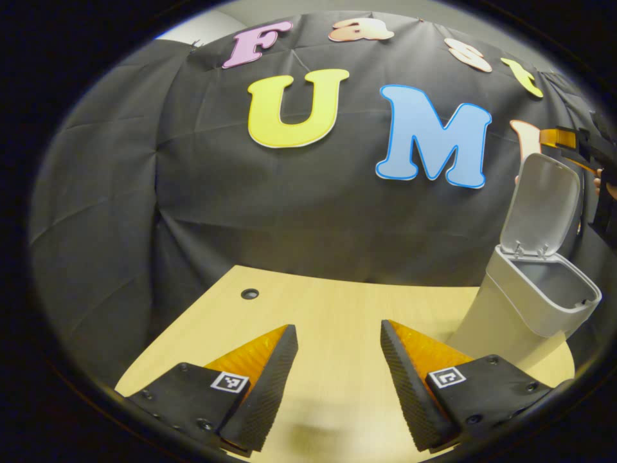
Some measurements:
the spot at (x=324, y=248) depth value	79.4 centimetres.
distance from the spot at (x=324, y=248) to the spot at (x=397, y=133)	55.6 centimetres.
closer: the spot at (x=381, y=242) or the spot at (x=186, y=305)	The spot at (x=381, y=242).
